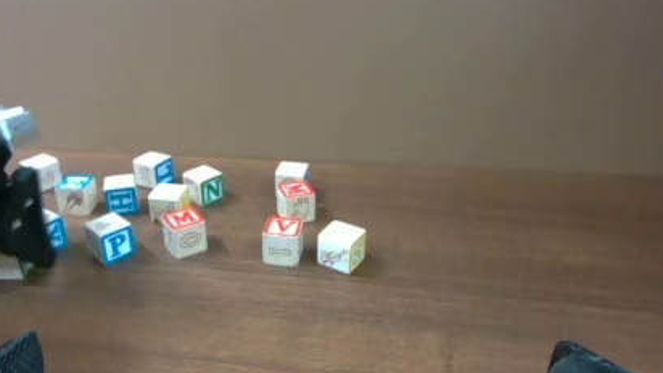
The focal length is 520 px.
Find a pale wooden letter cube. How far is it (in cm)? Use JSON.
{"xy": [340, 238], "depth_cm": 42.6}
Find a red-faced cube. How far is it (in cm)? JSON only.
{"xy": [296, 198], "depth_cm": 49.2}
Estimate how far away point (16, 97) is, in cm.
64.5
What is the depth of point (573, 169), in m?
0.604
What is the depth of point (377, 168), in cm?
61.4
